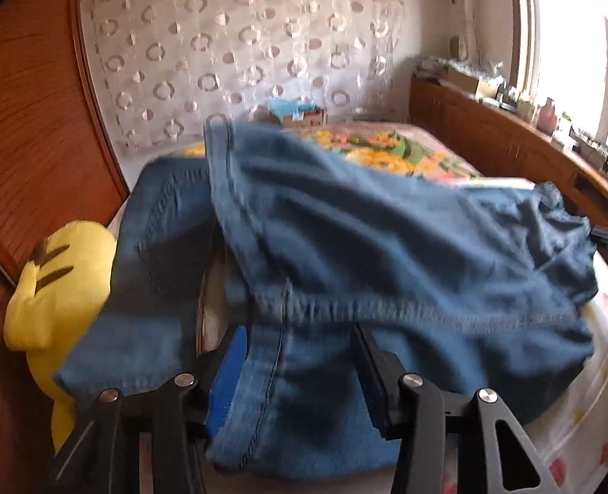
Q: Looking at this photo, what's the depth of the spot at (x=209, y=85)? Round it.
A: About 142 cm.
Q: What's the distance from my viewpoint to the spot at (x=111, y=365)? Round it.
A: Somewhere near 10 cm.
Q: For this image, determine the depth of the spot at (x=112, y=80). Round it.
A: 115 cm or so.
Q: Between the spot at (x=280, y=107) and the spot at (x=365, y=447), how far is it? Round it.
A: It comes to 183 cm.
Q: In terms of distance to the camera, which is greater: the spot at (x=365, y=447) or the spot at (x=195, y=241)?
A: The spot at (x=195, y=241) is the more distant one.
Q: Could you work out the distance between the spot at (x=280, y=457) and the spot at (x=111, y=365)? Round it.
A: ~10 cm
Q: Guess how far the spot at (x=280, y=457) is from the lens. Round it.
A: I'd say 9 cm.
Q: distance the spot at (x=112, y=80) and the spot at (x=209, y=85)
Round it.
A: Straight line: 71 cm.
